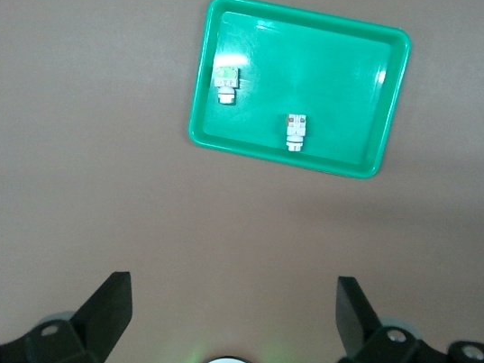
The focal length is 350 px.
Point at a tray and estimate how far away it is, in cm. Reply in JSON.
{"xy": [330, 69], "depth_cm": 60.0}
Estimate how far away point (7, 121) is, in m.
0.637
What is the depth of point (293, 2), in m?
0.581
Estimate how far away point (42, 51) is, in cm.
61.1
